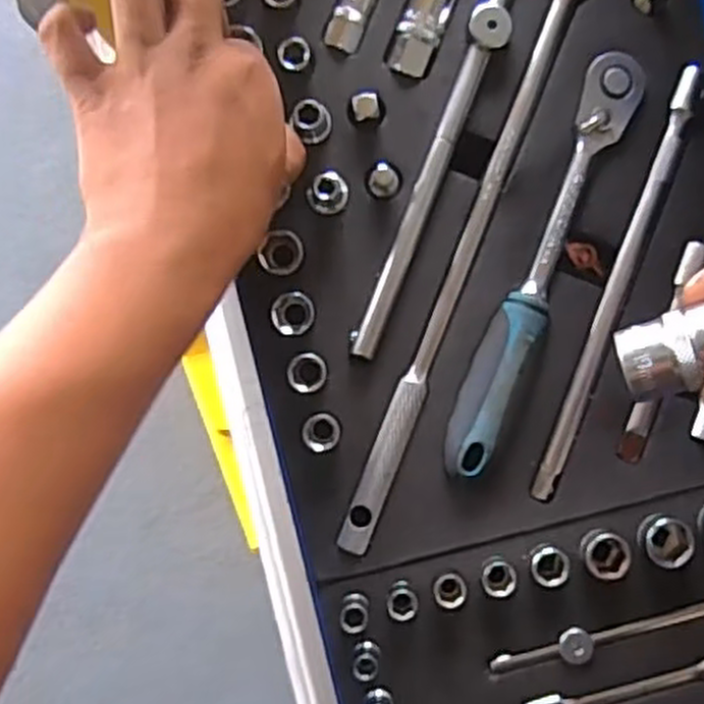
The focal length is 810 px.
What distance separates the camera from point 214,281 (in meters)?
0.33

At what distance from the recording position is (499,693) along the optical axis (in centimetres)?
43.8

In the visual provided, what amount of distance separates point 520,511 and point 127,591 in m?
0.97

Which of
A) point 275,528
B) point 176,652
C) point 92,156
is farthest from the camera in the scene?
point 176,652

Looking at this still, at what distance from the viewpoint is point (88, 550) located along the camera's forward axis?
3.913 ft

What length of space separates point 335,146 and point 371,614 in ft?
0.82

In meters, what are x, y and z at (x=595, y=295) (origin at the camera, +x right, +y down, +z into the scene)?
(0.134, -0.031, 0.437)

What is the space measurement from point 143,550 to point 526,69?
3.387 feet

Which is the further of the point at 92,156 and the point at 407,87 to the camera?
the point at 407,87

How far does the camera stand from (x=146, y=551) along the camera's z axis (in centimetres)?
126.8

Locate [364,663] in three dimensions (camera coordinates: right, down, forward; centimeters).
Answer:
(0.7, 16.2, 42.9)

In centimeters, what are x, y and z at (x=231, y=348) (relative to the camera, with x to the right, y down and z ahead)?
(-5.8, -0.2, 40.5)

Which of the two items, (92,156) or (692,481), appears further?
(692,481)

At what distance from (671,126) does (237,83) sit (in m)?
0.24

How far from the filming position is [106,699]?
1265 mm

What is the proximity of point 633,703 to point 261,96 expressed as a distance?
36.7 cm

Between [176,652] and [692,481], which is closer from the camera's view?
[692,481]

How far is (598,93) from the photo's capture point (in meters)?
0.43

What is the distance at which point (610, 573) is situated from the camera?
0.42 meters

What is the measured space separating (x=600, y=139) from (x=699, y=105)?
60 mm

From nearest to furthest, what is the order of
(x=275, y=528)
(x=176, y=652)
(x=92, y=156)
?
(x=92, y=156) < (x=275, y=528) < (x=176, y=652)

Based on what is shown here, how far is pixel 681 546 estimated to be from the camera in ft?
1.40

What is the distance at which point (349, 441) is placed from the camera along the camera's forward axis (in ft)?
1.44
